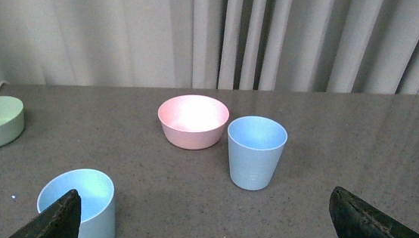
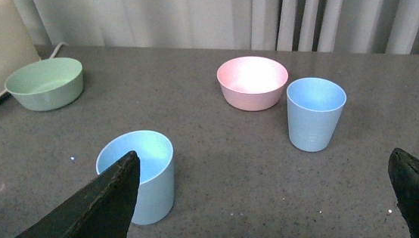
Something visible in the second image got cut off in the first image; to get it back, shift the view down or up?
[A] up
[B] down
B

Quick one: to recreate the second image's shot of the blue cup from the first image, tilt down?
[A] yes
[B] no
A

